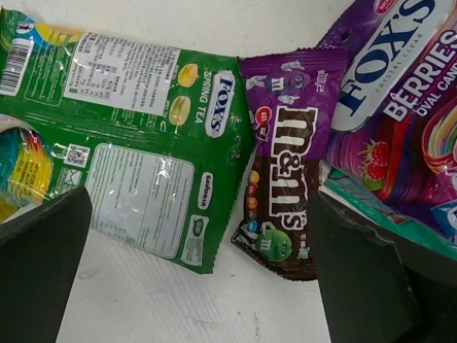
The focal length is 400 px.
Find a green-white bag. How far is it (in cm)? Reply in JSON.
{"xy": [121, 139], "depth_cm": 22.7}
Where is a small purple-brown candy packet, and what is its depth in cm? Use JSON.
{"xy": [286, 180], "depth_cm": 22.5}
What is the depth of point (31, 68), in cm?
23.4
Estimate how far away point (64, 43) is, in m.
0.239
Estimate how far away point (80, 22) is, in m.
0.265
